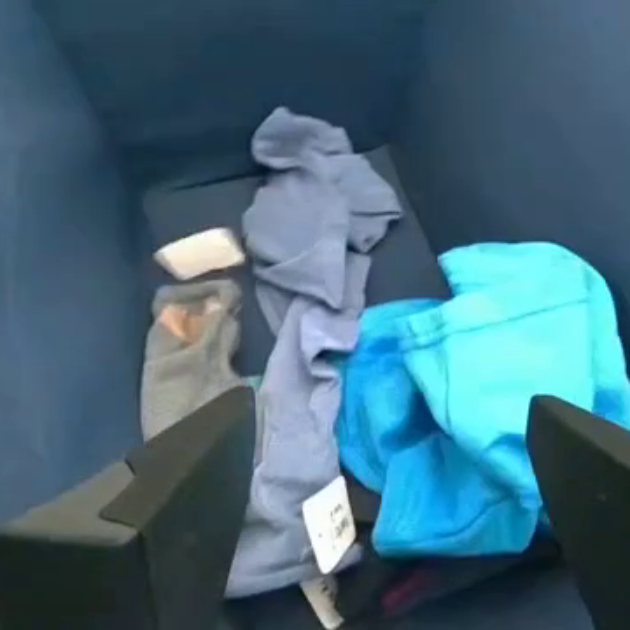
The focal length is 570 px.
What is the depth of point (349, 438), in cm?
29.1
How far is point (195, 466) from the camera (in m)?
0.073
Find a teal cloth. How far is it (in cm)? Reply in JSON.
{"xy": [454, 359], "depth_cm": 23.6}
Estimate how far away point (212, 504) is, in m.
0.080
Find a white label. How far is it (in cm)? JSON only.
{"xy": [329, 522], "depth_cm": 27.4}
